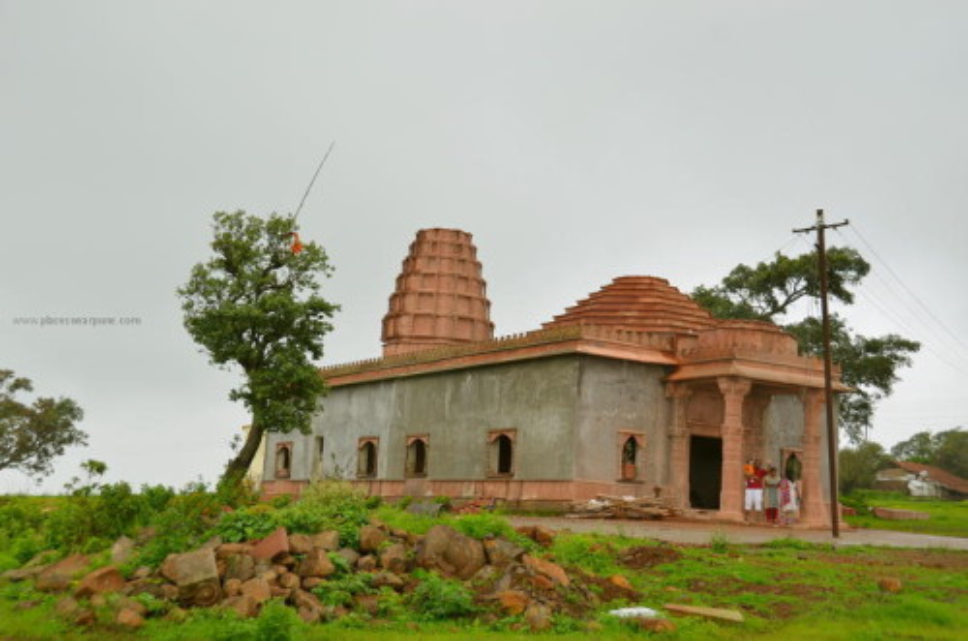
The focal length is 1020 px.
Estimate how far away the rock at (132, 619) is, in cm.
1148.4
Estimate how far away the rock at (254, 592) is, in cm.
1184.4
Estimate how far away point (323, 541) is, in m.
13.266
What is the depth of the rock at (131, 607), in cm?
1179.7
